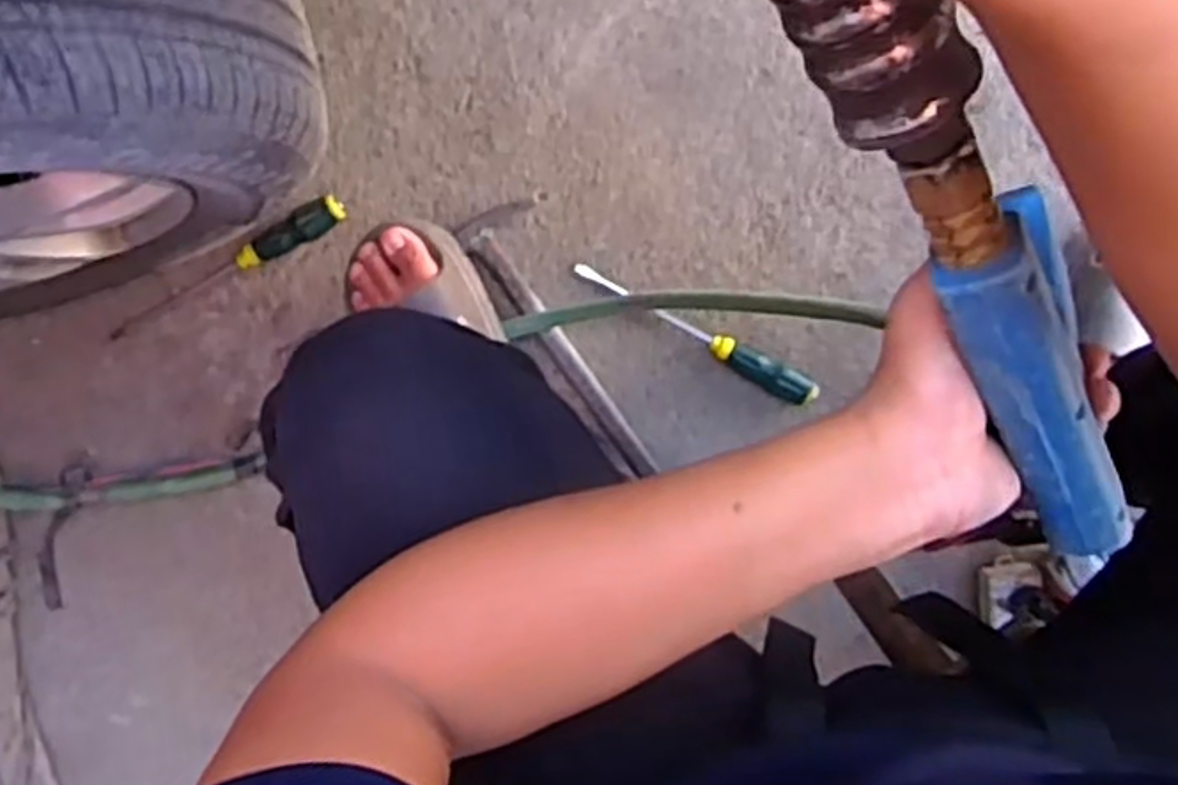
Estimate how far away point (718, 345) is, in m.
0.951
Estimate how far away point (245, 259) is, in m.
0.915
